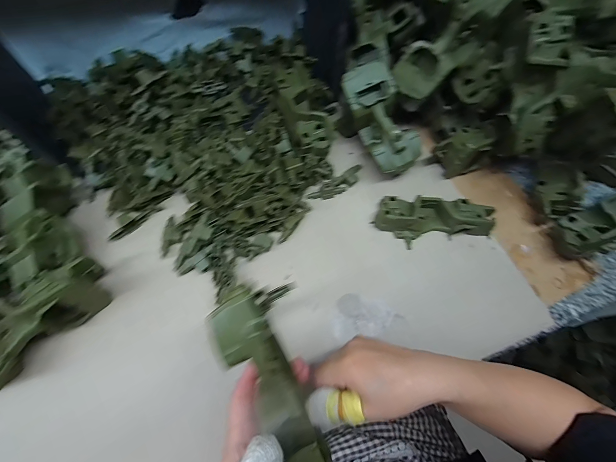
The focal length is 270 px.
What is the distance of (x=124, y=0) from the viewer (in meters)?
0.421

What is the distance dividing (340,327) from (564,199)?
0.389 metres

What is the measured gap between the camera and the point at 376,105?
43.2 cm

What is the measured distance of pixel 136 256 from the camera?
403 millimetres

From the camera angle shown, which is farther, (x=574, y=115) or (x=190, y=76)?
(x=190, y=76)

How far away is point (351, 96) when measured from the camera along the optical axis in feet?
1.404

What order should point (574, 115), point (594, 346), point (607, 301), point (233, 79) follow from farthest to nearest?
point (594, 346)
point (233, 79)
point (607, 301)
point (574, 115)

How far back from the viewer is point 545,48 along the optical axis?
0.347m

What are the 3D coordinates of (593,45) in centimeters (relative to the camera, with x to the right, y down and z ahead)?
(37.1, -24.1, 35.0)

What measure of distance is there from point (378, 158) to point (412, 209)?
0.100 meters

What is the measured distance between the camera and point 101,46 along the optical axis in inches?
18.31

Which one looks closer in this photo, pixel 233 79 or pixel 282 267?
pixel 282 267

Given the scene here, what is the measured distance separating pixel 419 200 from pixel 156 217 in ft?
1.370

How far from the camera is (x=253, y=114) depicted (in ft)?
1.702

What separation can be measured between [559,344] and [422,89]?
87.2cm

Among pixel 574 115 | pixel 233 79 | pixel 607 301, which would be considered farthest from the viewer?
pixel 233 79

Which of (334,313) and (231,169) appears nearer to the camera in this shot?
(334,313)

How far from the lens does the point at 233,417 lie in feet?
0.793

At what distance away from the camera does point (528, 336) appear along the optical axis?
1.229 ft

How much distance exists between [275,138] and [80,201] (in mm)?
340

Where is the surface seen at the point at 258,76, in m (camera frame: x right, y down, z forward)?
(-0.103, -0.320, 0.558)

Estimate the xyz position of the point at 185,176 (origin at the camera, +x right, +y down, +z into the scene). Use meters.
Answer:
(-0.190, -0.084, 0.418)

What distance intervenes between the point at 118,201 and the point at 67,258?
4.15 inches
